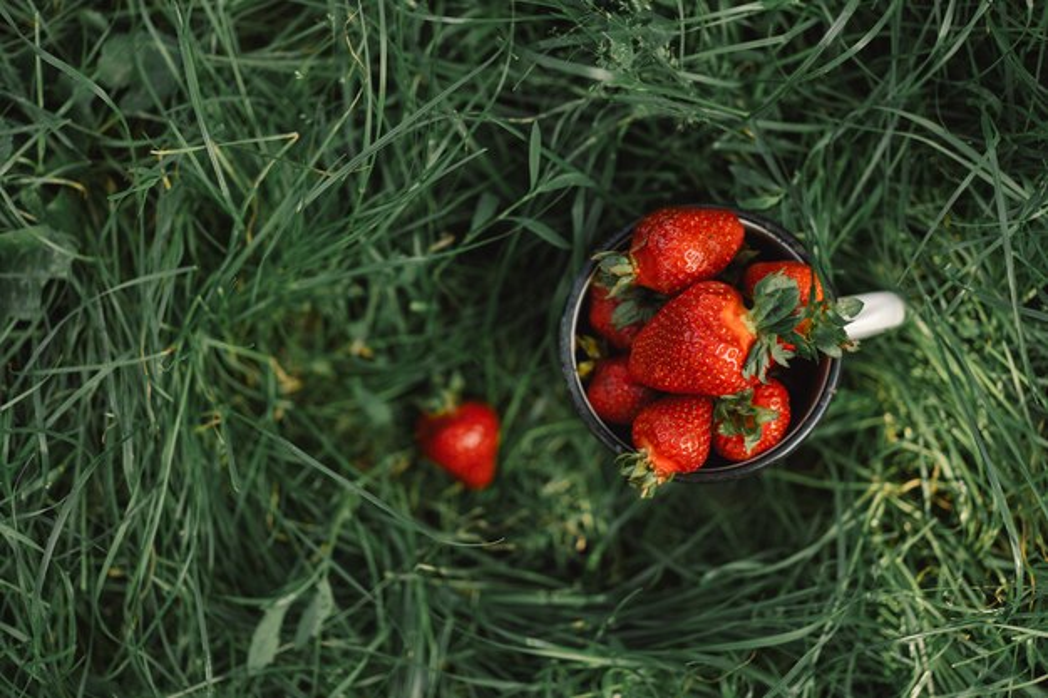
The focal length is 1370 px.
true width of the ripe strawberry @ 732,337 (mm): 34
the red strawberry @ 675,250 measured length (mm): 47
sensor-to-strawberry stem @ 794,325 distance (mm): 421
